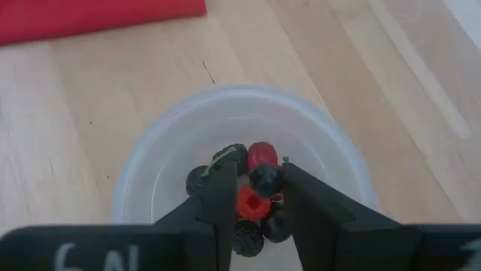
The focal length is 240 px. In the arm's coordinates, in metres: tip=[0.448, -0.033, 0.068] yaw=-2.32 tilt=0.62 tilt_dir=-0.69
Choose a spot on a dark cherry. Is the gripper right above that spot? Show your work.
Dark cherry: pixel (264, 179)
Spot straight below the gripper: (264, 178)
Offset right in the picture: about -0.001 m
Offset up in the picture: about -0.002 m
Picture right, in the arm's axes = (cos(yaw), sin(yaw)) = (cos(-2.32), sin(-2.32)) = (-0.681, -0.732)
Picture up, in the arm's axes = (-sin(yaw), cos(yaw)) = (0.732, -0.681)
Move = offset right * picture right + offset up * picture up = -0.001 * (-0.681, -0.732) + (-0.002) * (0.732, -0.681) = (-0.001, 0.002) m
New position = tip + move = (0.448, -0.033) + (-0.001, 0.002) = (0.447, -0.031) m
Length of the move = sqrt((-0.001)^2 + 0.002^2) = 0.002 m
Lined up (within 0.02 m)? 0.002 < 0.02, so yes
